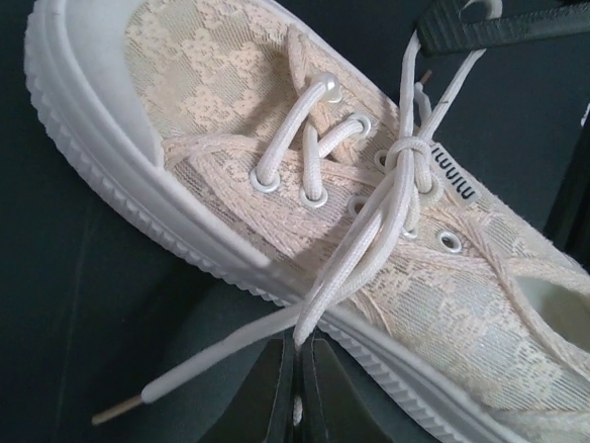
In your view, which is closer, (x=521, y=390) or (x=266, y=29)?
(x=521, y=390)

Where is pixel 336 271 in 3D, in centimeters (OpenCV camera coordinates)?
(1.1, 1.3, 10.4)

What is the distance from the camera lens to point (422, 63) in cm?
22.6

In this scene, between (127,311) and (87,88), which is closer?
(87,88)

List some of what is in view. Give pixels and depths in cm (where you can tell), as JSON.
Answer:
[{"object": "sneaker", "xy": [232, 78], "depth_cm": 13.9}, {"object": "metal-looking eyelets", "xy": [265, 181], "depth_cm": 11.5}, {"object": "laces", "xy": [394, 194]}]

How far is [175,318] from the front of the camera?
0.471ft

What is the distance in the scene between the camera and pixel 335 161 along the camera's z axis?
12.9cm

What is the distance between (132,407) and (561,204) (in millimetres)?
248

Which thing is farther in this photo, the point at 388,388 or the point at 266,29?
the point at 388,388

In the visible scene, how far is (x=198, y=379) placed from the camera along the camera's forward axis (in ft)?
0.463

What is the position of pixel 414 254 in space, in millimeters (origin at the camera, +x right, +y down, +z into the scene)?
(36, 10, 118)

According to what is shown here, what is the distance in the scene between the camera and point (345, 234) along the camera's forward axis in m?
0.114

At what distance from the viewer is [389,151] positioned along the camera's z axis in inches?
5.14

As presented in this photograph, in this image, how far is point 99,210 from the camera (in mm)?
144

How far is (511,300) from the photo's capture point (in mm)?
117

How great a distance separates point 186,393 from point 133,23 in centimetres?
12.0

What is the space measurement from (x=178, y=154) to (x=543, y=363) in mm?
121

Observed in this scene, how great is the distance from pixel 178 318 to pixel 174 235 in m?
0.037
